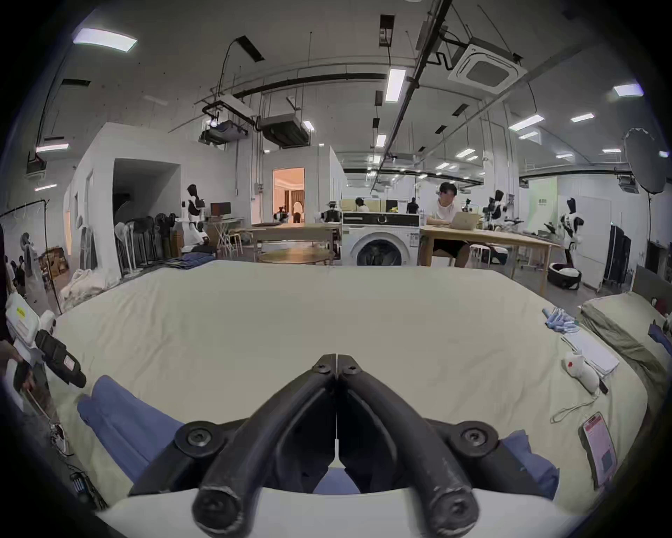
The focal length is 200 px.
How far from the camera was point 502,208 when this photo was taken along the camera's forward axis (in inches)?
115.17

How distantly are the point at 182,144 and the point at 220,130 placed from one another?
120.0cm

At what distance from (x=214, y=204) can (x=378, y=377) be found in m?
5.75

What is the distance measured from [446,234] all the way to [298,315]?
1.33 metres

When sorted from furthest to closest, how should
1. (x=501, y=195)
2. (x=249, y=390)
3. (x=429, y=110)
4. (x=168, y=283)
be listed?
(x=429, y=110) > (x=501, y=195) > (x=168, y=283) > (x=249, y=390)

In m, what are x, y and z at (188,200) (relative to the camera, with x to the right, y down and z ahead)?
(-2.740, -1.282, 2.896)

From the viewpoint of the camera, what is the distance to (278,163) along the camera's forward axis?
230.28 inches

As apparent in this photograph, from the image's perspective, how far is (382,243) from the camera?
147.8 centimetres

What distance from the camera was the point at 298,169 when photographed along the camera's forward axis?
20.148ft

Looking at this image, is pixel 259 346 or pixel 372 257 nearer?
pixel 259 346

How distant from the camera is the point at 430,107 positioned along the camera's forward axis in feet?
17.43

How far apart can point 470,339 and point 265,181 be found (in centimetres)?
699.3

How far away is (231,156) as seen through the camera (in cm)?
518.3

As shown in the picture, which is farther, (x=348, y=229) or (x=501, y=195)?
(x=501, y=195)

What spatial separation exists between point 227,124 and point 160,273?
5414 mm

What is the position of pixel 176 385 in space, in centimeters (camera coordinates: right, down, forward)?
(-27.6, 20.2, 23.2)

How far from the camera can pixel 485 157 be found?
15.190 ft

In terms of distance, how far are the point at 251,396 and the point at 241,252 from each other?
182.46 inches

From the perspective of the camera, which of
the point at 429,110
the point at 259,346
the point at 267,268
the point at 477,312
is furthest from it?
the point at 429,110

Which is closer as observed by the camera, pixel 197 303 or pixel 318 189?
pixel 197 303

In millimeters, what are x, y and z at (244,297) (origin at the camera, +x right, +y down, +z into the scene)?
(-303, 94, 609)

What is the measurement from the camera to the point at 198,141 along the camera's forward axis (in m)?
4.07

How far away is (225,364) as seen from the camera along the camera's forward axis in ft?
1.02
